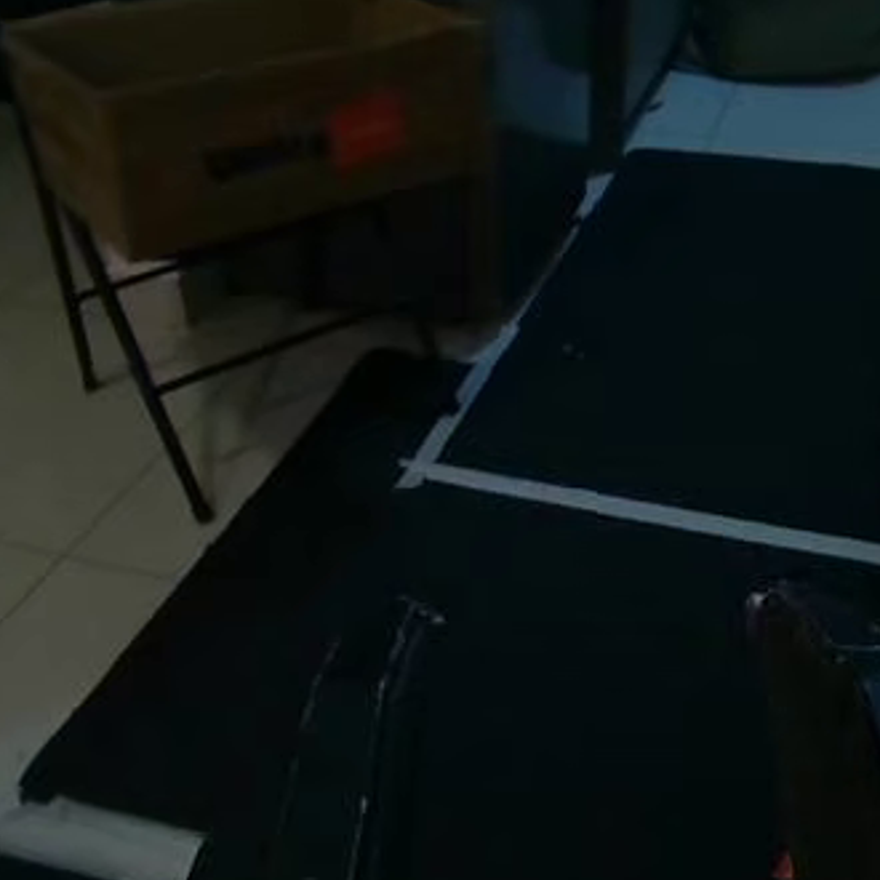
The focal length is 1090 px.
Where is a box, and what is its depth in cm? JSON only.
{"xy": [225, 113], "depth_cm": 107.5}
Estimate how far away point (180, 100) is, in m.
1.043
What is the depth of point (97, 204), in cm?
112.3
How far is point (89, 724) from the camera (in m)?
1.123
